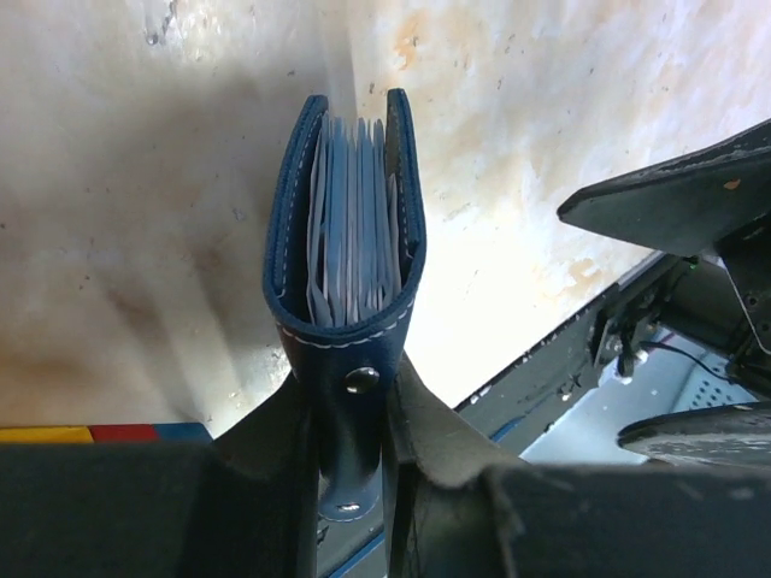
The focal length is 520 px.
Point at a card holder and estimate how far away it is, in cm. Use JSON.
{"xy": [345, 354], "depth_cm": 8.5}
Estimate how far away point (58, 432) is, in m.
0.14
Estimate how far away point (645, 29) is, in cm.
23.1
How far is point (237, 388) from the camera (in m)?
0.18
